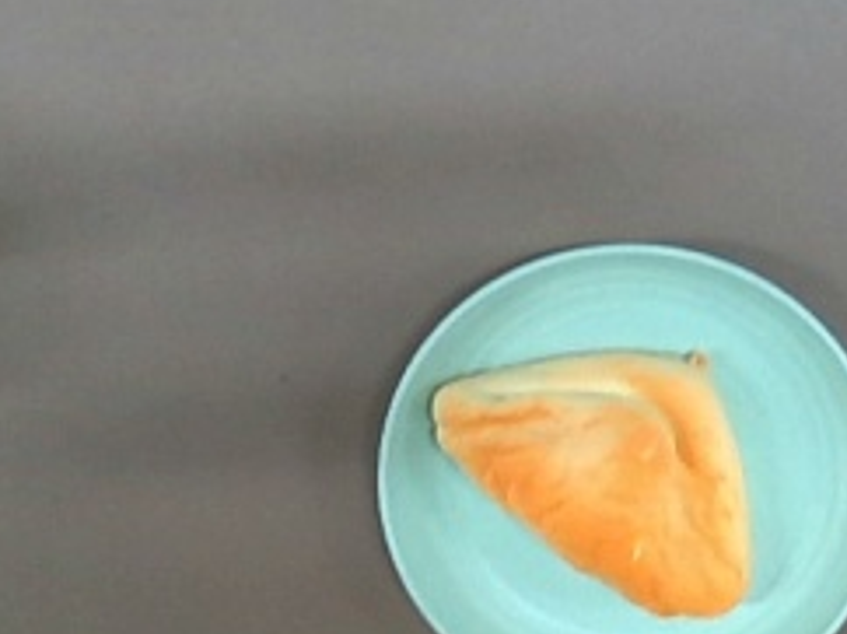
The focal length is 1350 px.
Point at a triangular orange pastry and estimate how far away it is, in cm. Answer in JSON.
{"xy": [610, 450], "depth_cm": 50.3}
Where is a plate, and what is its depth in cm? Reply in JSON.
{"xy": [551, 632], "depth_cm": 55.8}
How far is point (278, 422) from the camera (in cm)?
55.7
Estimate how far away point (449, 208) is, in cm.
53.0
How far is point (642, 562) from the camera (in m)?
0.517
